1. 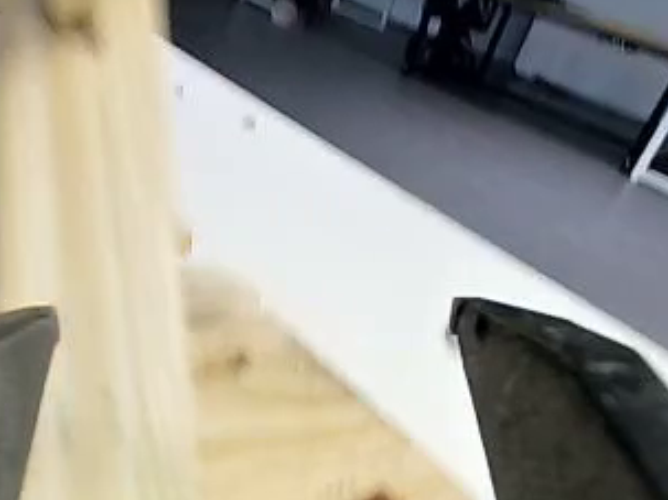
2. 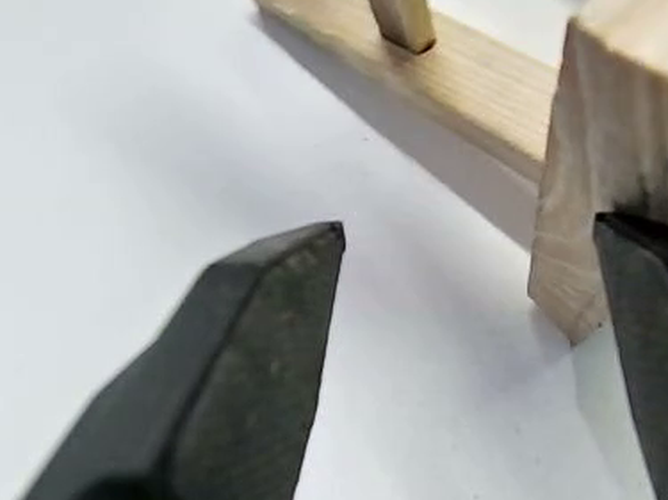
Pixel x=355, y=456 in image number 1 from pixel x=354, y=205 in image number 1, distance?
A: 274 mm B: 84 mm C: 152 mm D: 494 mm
A
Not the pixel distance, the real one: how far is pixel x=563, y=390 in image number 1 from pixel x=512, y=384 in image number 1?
13 mm
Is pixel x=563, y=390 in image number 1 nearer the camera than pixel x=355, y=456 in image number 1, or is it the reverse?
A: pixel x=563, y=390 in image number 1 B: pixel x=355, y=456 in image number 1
A
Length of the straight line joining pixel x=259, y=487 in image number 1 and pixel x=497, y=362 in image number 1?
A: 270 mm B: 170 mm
B
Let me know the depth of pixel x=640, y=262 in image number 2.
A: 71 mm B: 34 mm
A
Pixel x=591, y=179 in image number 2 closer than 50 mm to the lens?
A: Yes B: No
B
